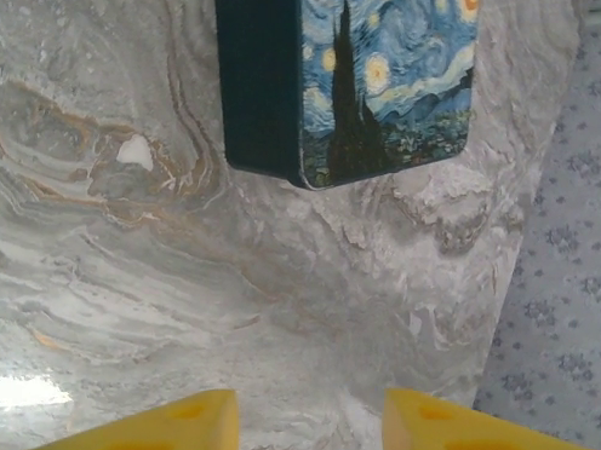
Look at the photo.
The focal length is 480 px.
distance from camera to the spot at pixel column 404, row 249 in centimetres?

47.1 cm

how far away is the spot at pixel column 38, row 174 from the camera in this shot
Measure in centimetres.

23.4 cm

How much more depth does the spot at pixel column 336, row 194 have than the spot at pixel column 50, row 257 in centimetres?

14.0 cm

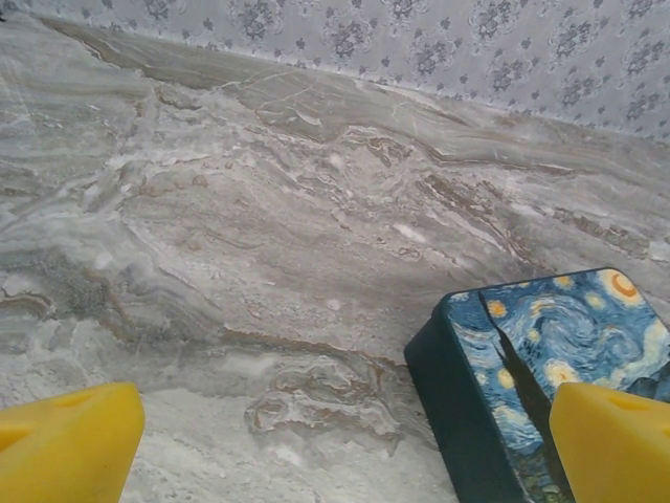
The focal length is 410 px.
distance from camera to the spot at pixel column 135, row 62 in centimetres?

45.6 cm

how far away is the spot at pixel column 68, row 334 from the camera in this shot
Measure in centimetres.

26.9 cm

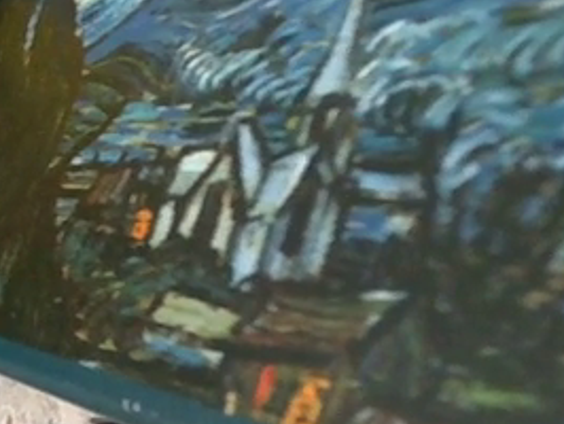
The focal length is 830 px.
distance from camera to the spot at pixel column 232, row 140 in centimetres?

6.1 cm

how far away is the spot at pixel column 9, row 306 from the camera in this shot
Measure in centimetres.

7.6 cm

